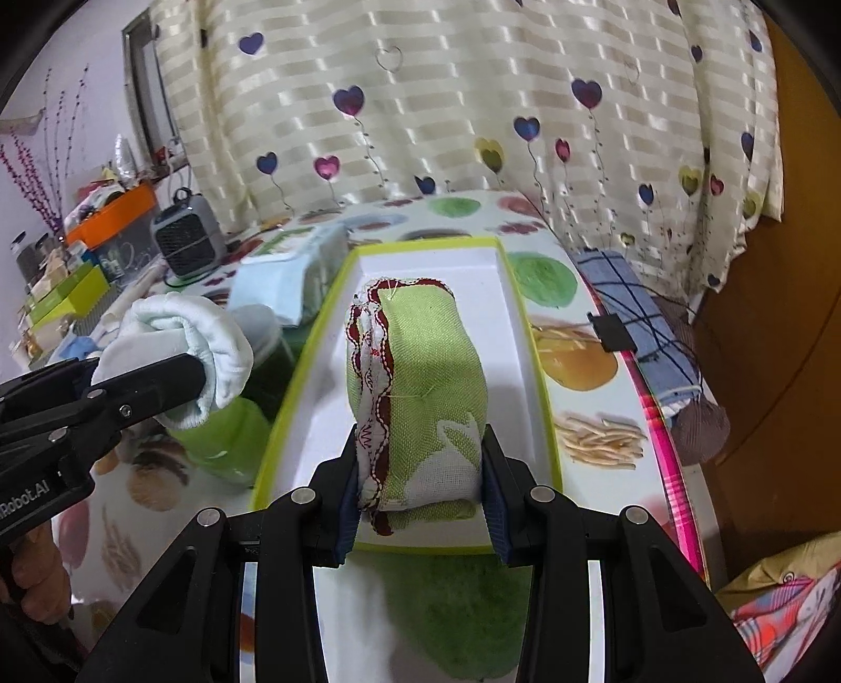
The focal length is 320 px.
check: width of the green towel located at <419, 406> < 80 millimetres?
Yes

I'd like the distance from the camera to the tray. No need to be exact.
Looks like 209 millimetres.

